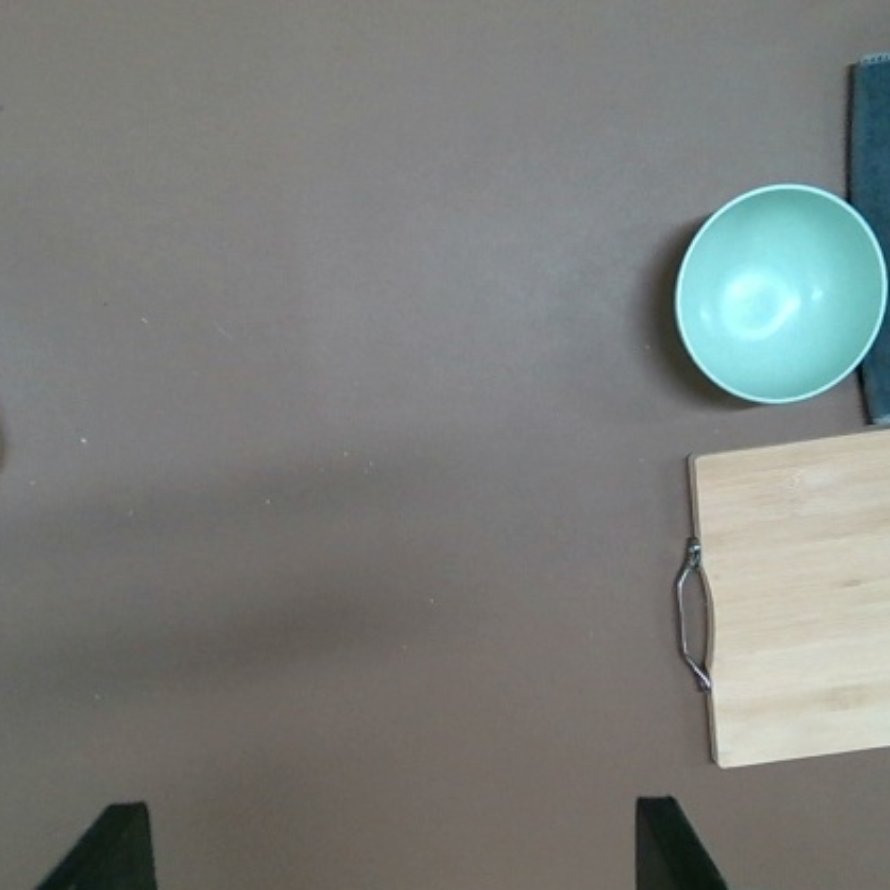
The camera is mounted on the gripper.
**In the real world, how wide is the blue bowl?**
12.9 cm

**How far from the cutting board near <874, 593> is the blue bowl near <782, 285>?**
23.0 cm

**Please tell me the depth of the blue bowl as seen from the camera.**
55.2 cm

